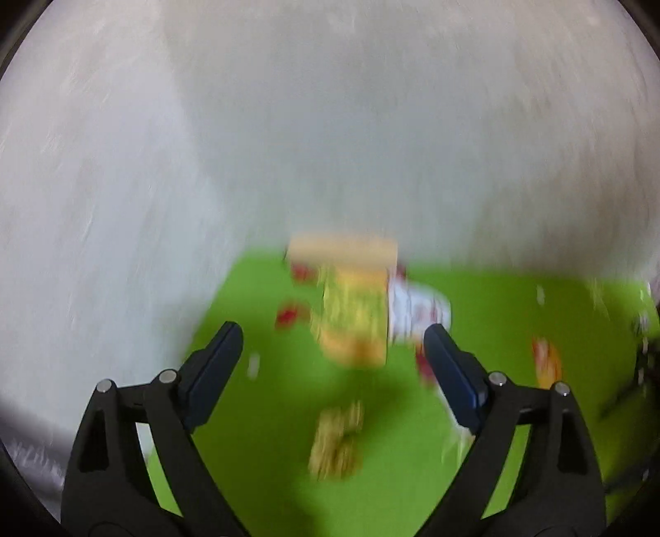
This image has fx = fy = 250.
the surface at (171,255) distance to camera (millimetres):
211
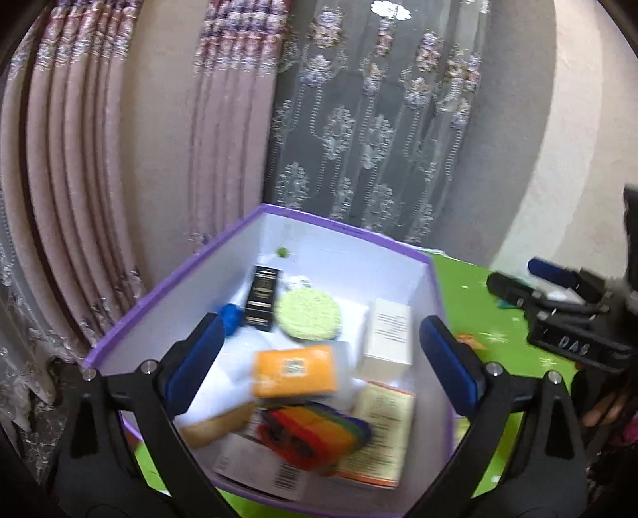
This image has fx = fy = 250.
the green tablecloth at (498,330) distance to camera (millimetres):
343
